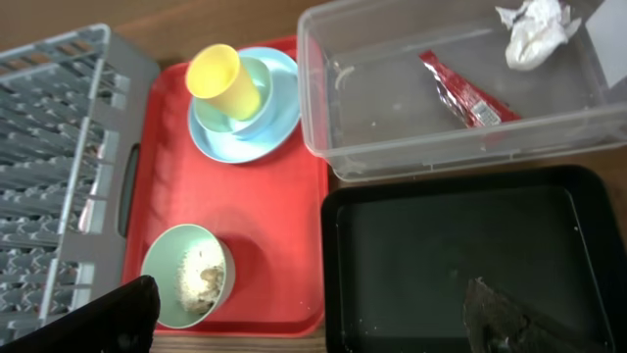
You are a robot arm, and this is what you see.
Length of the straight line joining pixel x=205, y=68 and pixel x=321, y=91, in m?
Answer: 0.151 m
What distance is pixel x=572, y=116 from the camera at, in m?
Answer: 0.256 m
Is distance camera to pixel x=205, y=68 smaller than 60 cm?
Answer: yep
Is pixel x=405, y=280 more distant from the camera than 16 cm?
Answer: yep
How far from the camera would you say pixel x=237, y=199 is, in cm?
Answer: 43.6 cm
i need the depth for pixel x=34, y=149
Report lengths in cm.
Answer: 54.1 cm
